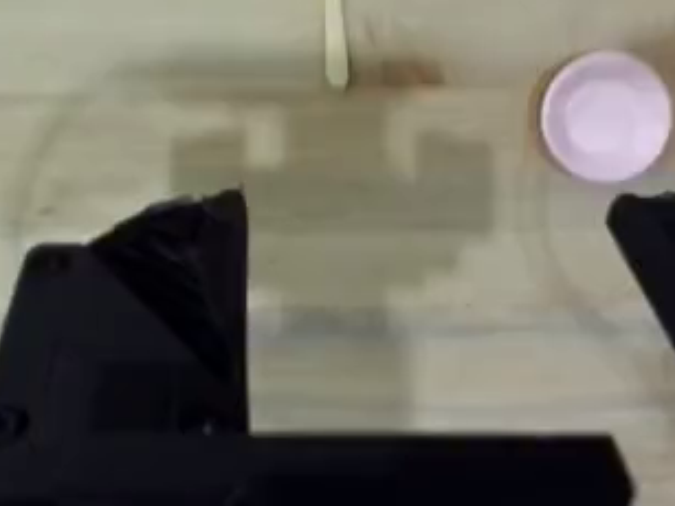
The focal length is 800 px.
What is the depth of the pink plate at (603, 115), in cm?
48.6
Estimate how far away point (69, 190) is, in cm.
49.3
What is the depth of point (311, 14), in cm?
49.4
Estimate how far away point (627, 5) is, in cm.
49.9
